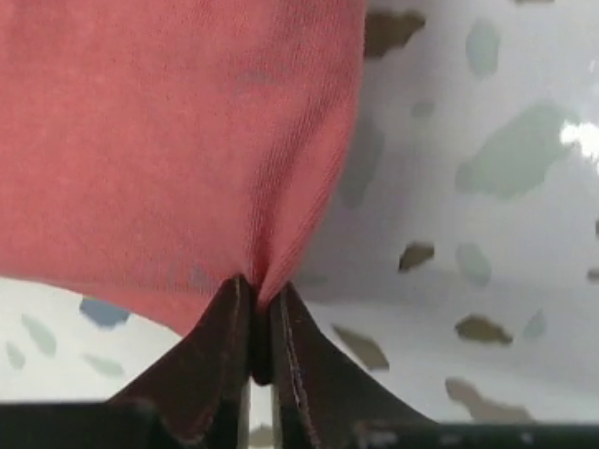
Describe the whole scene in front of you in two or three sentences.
A piece of reddish-pink fabric lies across the upper left of the view, with its edge bunched up at the tips of my dark gripper fingers. Beneath it is a shiny white surface with scattered irregular patches in brown, pale green and blue-grey. A bright reflection shows on the surface at the right.
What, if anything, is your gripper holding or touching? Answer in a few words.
The edge of a reddish-pink cloth
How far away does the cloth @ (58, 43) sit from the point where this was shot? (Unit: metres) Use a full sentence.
The z-distance from the camera to the cloth @ (58, 43) is 0.150 meters.
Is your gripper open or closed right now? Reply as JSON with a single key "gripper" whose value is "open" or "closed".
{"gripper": "closed"}
